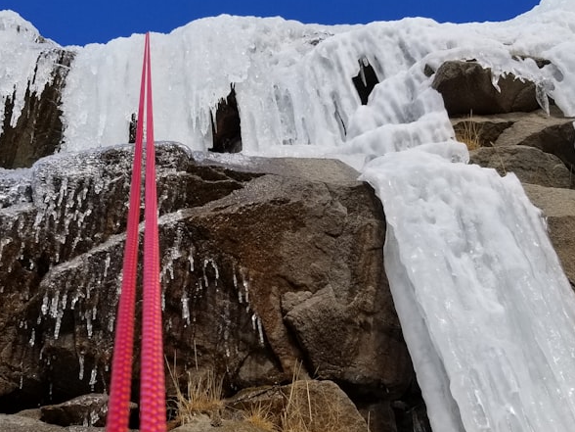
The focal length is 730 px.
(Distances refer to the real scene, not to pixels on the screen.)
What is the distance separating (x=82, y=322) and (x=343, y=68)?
504 cm

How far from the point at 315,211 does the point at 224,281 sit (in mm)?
738

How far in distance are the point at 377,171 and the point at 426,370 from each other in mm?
1397

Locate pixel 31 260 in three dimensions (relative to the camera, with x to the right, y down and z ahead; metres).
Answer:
(-1.42, 0.24, 4.01)

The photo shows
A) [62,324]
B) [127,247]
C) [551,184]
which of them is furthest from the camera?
[551,184]

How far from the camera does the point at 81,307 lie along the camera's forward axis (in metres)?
3.97

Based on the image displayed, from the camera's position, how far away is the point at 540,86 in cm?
647

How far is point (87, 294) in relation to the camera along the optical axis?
3993mm

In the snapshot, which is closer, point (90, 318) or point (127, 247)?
point (127, 247)

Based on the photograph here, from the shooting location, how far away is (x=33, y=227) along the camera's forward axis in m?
4.05

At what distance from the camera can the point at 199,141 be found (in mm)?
8221

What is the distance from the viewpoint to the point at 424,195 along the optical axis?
452 cm

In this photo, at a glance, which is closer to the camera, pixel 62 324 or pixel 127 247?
pixel 127 247

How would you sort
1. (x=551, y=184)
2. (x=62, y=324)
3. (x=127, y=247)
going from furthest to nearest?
(x=551, y=184)
(x=62, y=324)
(x=127, y=247)

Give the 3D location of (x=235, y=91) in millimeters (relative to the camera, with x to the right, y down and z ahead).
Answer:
(-605, -1432, 8475)

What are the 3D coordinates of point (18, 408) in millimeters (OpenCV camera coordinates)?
(-1451, 1032, 3879)

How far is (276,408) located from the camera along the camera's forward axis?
400 centimetres

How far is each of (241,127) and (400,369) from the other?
4505mm

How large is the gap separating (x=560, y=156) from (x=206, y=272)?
3.10 metres

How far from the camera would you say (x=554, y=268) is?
4263mm

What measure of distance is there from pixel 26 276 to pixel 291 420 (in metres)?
1.65

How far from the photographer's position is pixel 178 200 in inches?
176
